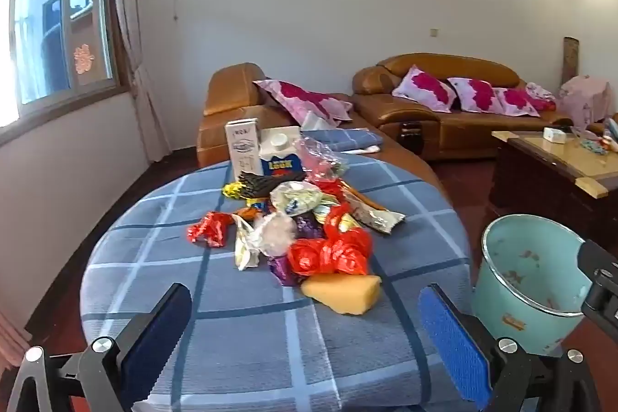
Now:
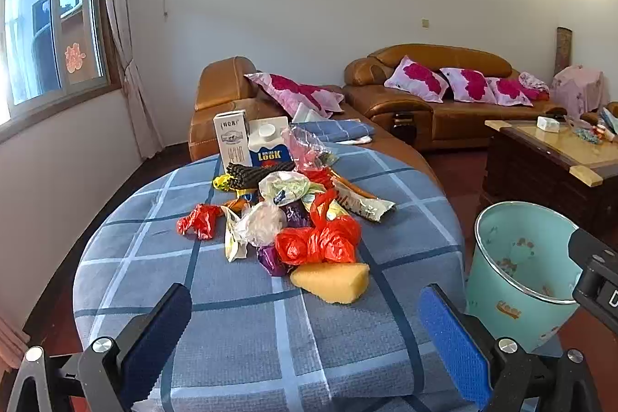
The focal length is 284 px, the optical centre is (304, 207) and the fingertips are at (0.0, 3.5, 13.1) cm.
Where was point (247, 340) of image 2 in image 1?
[258, 348]
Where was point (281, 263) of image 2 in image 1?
[293, 273]
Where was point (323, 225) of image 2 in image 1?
[336, 237]
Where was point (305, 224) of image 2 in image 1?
[316, 235]
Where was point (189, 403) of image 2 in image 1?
[199, 409]
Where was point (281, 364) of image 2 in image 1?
[292, 373]
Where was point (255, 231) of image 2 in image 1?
[268, 241]
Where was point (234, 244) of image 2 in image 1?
[245, 253]
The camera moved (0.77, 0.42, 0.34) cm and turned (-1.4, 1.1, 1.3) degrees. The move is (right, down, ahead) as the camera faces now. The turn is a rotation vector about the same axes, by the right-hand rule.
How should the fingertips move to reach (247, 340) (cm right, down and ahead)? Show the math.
Same point in image 1: (258, 348)
Lens distortion: too large to triangulate
Estimated depth ≈ 22.7 cm
Right of the camera ≈ -5.0 cm
Down from the camera ≈ 11.7 cm
Offset = (right, down, depth) - fingertips = (-5.0, 11.7, 22.7) - (0.0, 3.5, 13.1) = (-5.0, 8.2, 9.6) cm
Between the fingers? no
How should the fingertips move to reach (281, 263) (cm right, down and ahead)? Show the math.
Same point in image 1: (293, 273)
Lens distortion: small
With the camera's turn undone = (293, 273) rotated by (1.4, -1.1, -1.3) degrees = (289, 266)
Parallax in x = 289 - 281 = 8 px, too small to triangulate
Estimated depth ≈ 28.8 cm
Right of the camera = (x - centre x) × depth / focal length = (281 - 304) × 28.8 / 284 = -2.3 cm
Down from the camera = (y - centre y) × depth / focal length = (263 - 207) × 28.8 / 284 = 5.7 cm
Offset = (right, down, depth) - fingertips = (-2.3, 5.7, 28.8) - (0.0, 3.5, 13.1) = (-2.3, 2.2, 15.7) cm
Between the fingers? no
